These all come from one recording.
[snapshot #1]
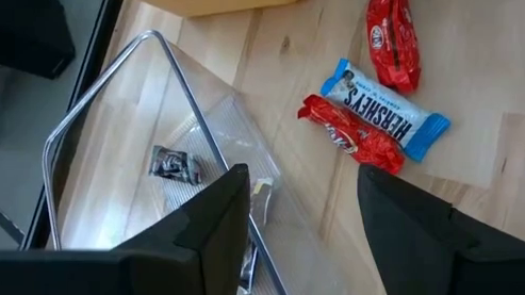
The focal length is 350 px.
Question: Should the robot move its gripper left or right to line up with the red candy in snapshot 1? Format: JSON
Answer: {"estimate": "right"}

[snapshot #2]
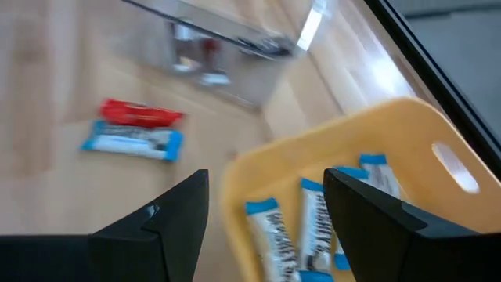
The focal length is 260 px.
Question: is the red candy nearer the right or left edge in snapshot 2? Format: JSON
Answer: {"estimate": "left"}

